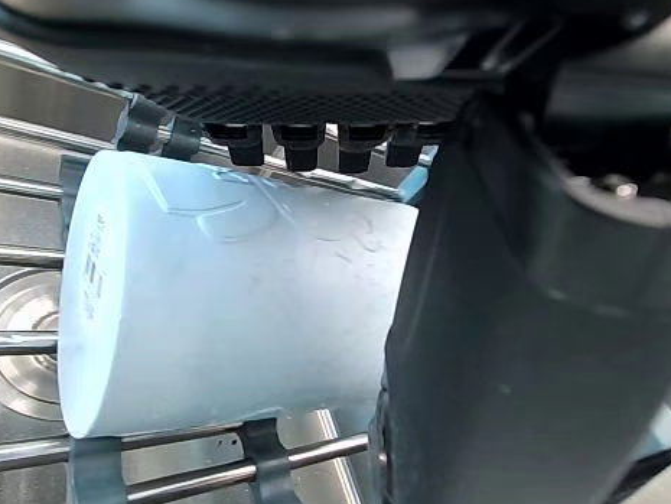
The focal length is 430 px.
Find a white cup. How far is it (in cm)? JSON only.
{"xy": [228, 296], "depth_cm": 9.3}
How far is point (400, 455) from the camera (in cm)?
6.8
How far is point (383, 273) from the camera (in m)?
0.115
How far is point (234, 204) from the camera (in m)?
0.101
